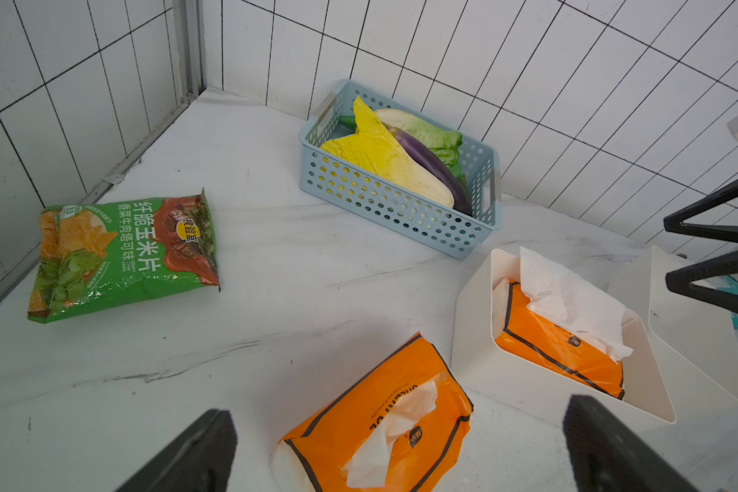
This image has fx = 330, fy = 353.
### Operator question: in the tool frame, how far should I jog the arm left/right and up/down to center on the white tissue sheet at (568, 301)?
Right: 206 mm, down: 139 mm.

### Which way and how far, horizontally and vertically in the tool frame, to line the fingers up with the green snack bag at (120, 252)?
Left: 238 mm, down: 63 mm.

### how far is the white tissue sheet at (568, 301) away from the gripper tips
338 mm.

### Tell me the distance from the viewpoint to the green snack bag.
301 mm.

